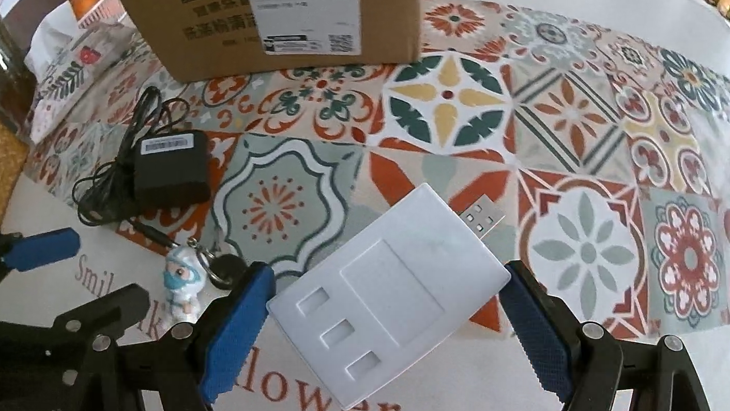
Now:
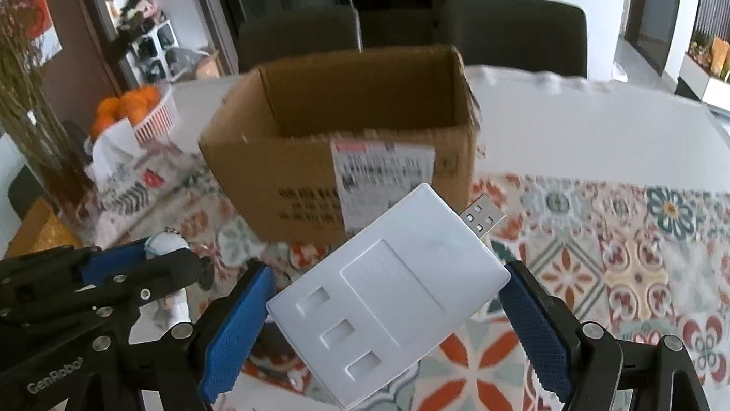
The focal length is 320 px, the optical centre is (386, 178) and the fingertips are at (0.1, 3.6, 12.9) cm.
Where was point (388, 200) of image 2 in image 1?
out of view
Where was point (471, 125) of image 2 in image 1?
out of view
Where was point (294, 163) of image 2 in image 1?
out of view
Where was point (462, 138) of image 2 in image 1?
out of view
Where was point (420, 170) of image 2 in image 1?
out of view
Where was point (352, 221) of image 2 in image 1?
[265, 19]
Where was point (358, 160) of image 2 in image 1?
out of view
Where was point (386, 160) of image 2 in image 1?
out of view
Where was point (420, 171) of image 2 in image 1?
out of view
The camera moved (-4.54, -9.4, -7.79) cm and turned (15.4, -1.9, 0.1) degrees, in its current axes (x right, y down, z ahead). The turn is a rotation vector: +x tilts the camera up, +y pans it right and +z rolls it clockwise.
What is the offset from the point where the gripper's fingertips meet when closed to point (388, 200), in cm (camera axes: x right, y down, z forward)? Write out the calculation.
Match in image 1: out of view, so can't triangulate
Estimated depth ≈ 26.8 cm
Right of the camera = (x - centre x) · depth / focal length = (388 - 386) · 26.8 / 320 = 0.2 cm
Down from the camera = (y - centre y) · depth / focal length = (200 - 178) · 26.8 / 320 = 1.8 cm
Offset = (right, down, depth) - fingertips = (0.2, 1.8, 26.8) - (0.1, 3.6, 12.9) = (0.1, -1.8, 13.9) cm
Would closing now pinch that exact spot? no
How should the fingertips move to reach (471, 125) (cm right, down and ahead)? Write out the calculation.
Match in image 1: out of view, so can't triangulate
Estimated depth ≈ 21.4 cm
Right of the camera ≈ 5.9 cm
Down from the camera ≈ -3.7 cm
Offset = (right, down, depth) - fingertips = (5.9, -3.7, 21.4) - (0.1, 3.6, 12.9) = (5.8, -7.3, 8.5) cm
Would closing now pinch that exact spot? no
